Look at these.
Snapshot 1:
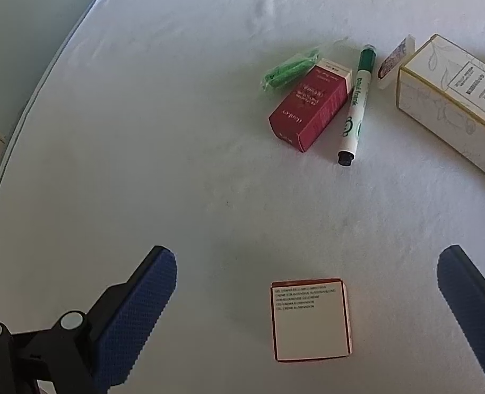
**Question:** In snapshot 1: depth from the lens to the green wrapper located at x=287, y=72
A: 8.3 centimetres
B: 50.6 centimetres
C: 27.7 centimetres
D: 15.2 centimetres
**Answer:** C

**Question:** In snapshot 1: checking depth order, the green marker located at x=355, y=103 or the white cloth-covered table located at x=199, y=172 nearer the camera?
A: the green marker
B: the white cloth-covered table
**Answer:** A

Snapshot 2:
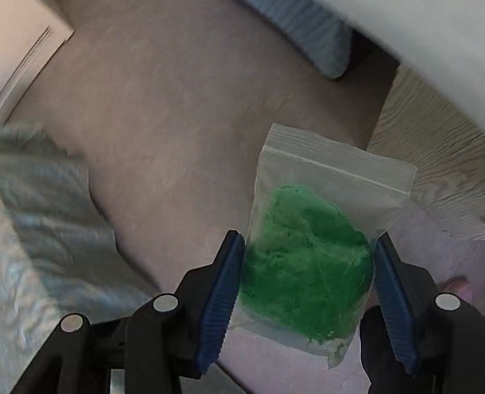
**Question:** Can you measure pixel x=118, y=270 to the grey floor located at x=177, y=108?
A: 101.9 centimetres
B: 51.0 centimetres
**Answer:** B

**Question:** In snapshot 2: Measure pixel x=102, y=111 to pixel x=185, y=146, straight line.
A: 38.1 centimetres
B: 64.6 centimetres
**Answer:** A

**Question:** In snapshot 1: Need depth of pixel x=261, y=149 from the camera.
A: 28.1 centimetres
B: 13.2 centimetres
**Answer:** A

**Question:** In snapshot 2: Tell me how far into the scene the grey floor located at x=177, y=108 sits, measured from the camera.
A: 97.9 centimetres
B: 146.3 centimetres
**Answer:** A

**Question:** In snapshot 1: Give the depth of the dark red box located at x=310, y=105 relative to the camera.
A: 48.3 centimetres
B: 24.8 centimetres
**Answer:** B

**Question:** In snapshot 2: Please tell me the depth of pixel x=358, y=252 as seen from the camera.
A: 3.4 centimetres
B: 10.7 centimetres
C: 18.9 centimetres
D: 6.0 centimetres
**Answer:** B

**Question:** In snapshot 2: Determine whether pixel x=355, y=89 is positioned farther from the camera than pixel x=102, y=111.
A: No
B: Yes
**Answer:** A

